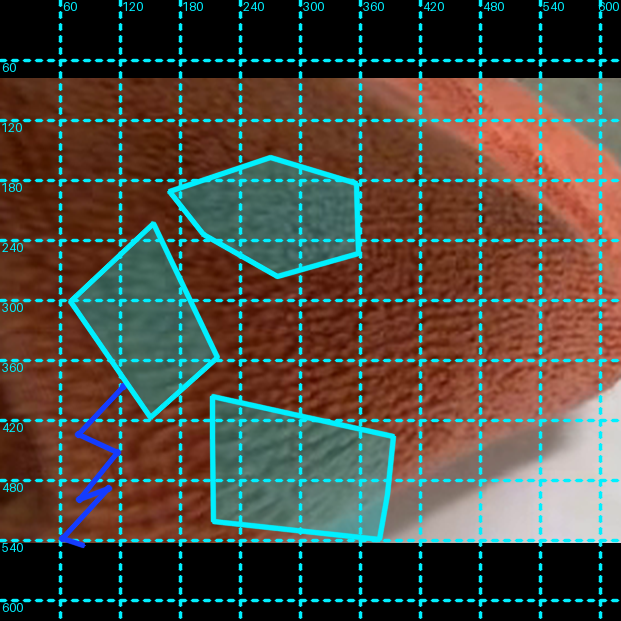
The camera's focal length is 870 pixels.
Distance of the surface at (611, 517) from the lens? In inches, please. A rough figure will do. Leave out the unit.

9

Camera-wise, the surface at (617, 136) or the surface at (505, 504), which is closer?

surface at (505, 504)

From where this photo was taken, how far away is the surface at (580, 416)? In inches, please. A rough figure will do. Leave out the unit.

10

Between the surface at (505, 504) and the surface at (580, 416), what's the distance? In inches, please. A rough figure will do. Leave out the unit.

3

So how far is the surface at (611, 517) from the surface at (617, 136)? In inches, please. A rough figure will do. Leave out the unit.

21

